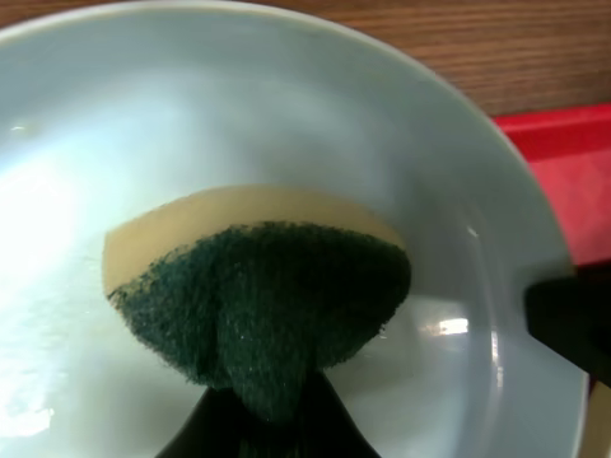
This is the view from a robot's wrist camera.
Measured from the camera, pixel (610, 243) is 17.0 cm away.
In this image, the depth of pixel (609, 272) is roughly 8.9 cm.
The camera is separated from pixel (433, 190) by 10.2 cm.
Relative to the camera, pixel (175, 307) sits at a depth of 6.8 cm.
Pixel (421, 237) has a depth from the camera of 10.7 cm.
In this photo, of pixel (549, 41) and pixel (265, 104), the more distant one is pixel (549, 41).
